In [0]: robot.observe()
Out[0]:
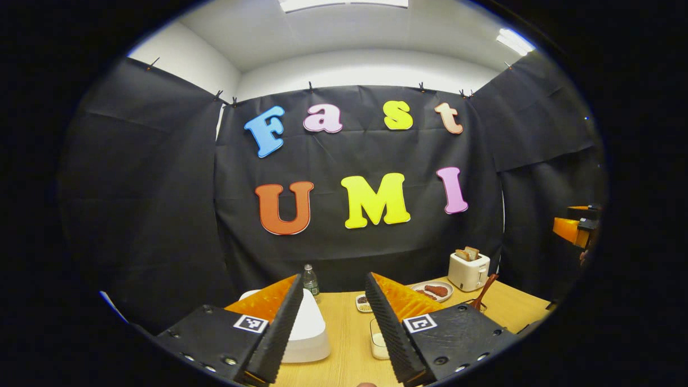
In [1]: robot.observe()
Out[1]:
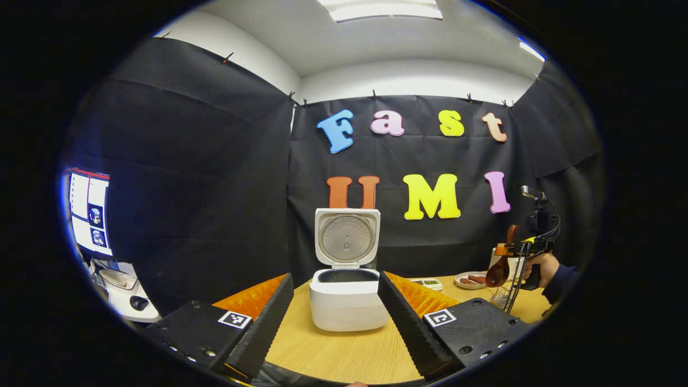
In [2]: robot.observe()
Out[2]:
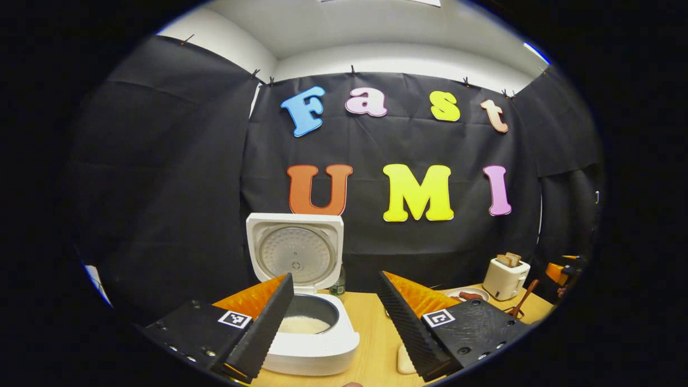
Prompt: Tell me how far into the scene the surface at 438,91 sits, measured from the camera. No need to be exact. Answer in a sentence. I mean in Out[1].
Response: Along the camera's viewing axis, the surface at 438,91 is 1.18 m out.

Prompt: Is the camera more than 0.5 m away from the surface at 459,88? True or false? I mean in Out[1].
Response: true

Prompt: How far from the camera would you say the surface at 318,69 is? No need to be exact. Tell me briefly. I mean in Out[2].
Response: The depth at the surface at 318,69 is 1.13 m.

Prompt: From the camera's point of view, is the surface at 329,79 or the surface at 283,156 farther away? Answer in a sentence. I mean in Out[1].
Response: Comparing the surface at 283,156 with the surface at 329,79, the object at greater depth is the surface at 329,79.

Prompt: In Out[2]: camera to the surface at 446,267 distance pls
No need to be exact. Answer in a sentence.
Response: From the look of it, the surface at 446,267 is 0.68 m from the camera.

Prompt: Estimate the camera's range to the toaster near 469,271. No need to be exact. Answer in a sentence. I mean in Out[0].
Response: The toaster near 469,271 has a depth from the camera of 0.52 m.

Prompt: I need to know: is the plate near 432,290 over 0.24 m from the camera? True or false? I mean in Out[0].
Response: true

